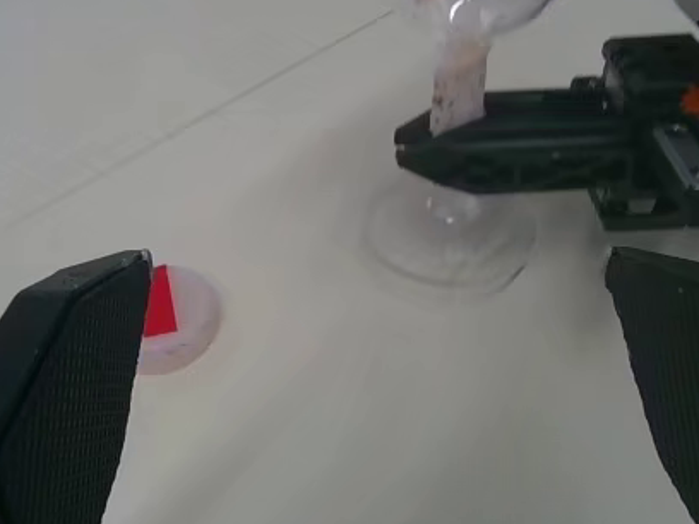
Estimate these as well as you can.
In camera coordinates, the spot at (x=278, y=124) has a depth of 33 cm.
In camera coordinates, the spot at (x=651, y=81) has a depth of 21 cm.
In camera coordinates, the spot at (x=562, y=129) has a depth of 23 cm.
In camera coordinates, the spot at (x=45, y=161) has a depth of 31 cm.
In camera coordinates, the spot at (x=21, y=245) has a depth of 27 cm.
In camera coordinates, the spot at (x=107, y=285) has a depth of 8 cm.
